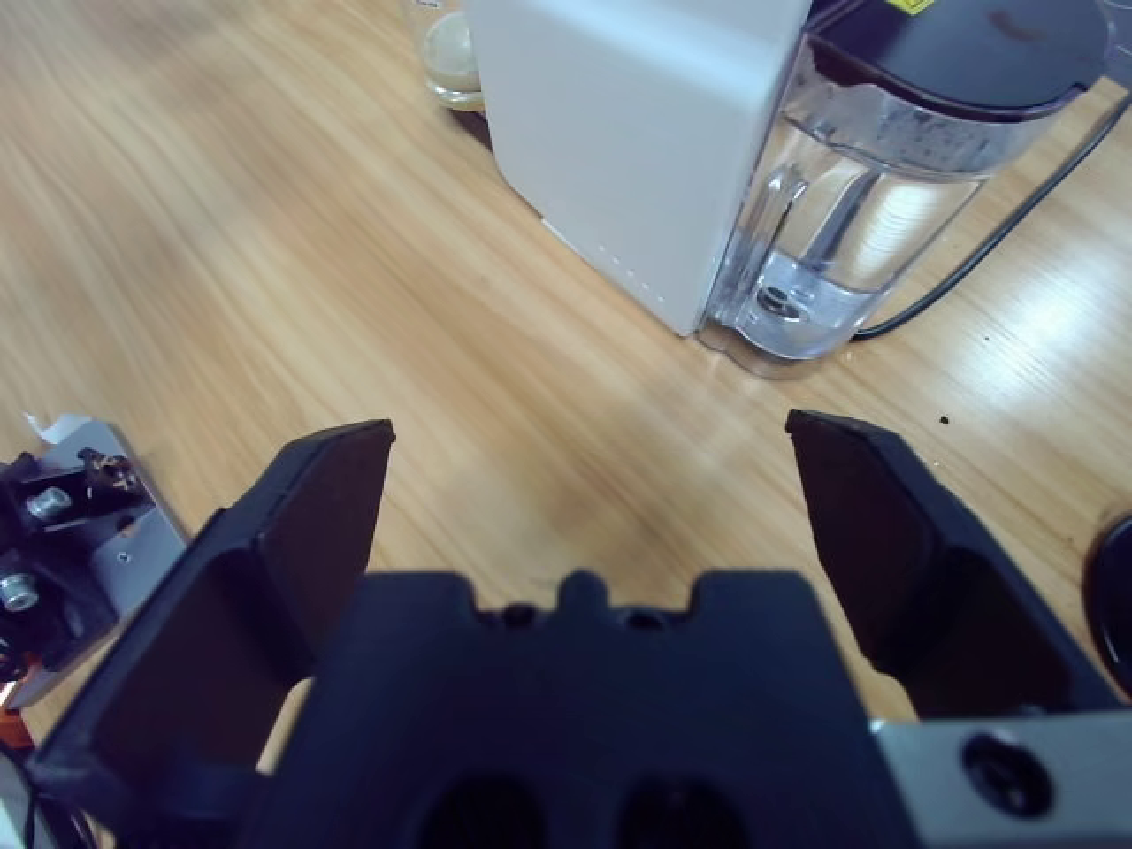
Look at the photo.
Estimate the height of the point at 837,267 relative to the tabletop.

89 mm

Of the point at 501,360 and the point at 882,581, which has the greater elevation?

the point at 882,581

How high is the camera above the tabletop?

265 mm

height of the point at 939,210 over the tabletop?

128 mm

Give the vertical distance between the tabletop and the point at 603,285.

0 mm

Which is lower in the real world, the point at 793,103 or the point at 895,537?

the point at 793,103

